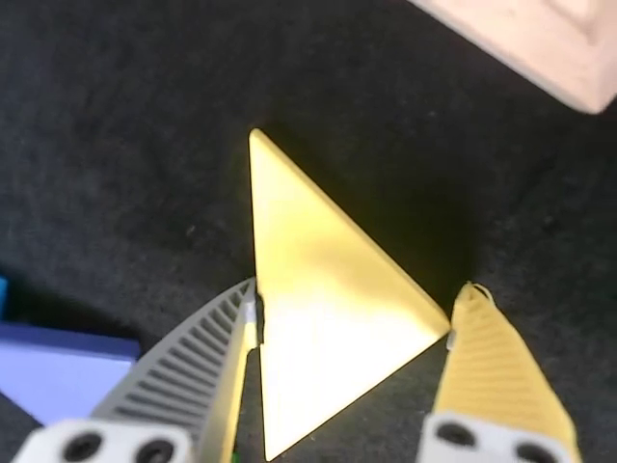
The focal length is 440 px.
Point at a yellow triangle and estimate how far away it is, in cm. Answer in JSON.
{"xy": [348, 317], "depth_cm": 10.7}
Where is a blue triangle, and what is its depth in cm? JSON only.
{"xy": [56, 373], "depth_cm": 12.0}
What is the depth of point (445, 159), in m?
0.097
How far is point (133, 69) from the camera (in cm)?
9.5
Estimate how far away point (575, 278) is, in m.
0.106
